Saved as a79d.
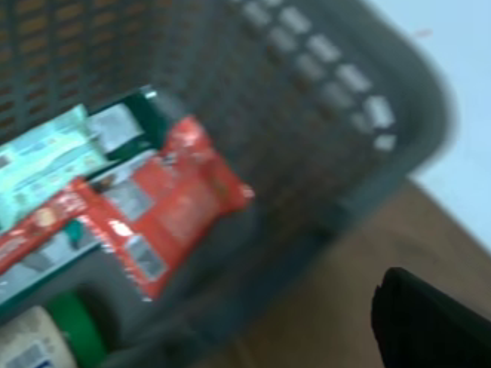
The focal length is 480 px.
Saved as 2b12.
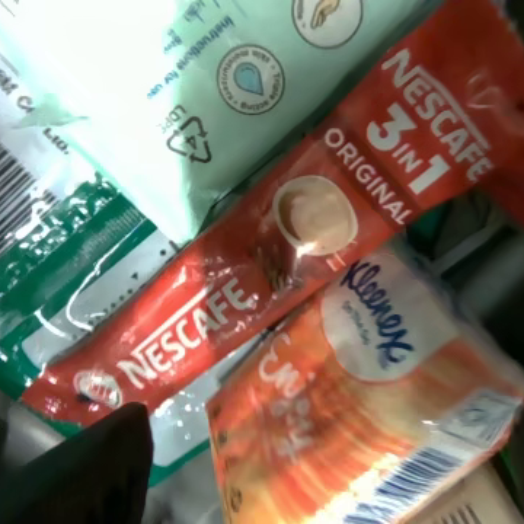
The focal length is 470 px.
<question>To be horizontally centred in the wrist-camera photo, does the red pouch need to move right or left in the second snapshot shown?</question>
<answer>Left</answer>
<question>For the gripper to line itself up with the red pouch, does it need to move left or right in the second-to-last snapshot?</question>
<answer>Left</answer>
